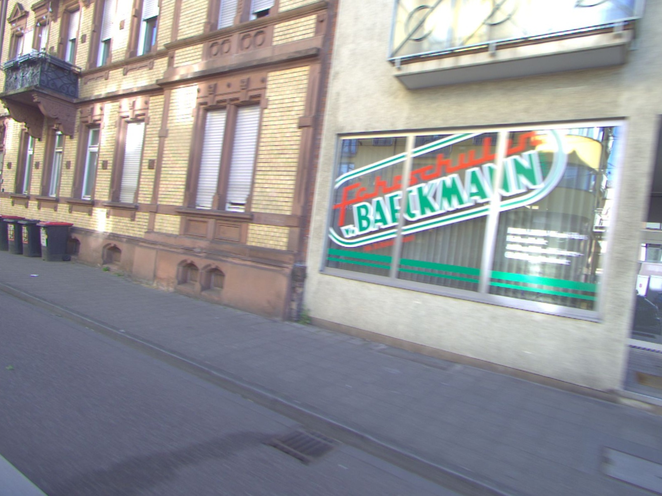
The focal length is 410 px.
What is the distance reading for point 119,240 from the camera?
10873mm

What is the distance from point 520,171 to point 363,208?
8.07 feet

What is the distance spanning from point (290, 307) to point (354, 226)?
176cm

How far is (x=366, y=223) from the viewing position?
21.8 feet

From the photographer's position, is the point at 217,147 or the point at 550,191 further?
the point at 217,147

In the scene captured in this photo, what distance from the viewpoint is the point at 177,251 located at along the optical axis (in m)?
9.03

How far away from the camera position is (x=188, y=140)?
9324mm

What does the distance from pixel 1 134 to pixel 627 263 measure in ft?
68.0

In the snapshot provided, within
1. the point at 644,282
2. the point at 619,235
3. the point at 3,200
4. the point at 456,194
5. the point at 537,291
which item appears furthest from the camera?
the point at 3,200

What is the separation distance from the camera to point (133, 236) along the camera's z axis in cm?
1071

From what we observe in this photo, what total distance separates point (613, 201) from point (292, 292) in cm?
493

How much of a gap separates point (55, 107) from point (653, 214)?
15527 millimetres

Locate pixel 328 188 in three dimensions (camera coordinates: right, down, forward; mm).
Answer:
(-33, -991, 7086)

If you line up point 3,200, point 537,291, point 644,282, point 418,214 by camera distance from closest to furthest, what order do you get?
point 537,291
point 418,214
point 644,282
point 3,200

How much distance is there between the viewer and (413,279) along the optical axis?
649cm

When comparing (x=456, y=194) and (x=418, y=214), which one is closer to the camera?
(x=456, y=194)

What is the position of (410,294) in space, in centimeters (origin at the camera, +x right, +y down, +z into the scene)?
(119, 67, 600)

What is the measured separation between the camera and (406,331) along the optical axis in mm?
5982

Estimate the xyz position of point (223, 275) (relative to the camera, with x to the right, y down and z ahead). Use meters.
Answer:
(-2.16, 0.54, 8.46)

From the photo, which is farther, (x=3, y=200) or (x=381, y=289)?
(x=3, y=200)

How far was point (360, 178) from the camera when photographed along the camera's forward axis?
7213mm

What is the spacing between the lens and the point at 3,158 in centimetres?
1626

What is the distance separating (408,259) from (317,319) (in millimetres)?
1857
